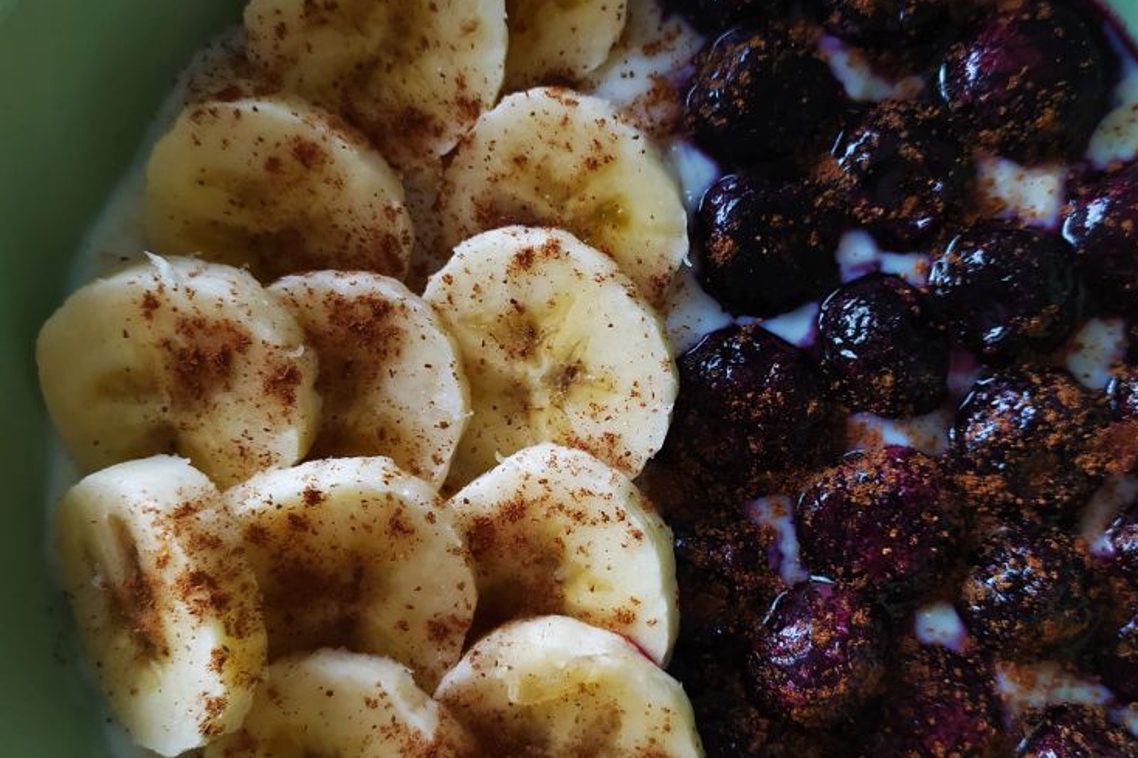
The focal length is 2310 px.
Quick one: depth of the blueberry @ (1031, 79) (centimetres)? 23.2 centimetres
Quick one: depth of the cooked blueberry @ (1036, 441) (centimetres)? 23.0 centimetres
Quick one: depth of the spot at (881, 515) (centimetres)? 22.9 centimetres
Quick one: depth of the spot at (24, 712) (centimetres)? 22.4 centimetres
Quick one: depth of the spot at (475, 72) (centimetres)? 23.5 centimetres
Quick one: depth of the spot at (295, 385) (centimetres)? 22.4 centimetres
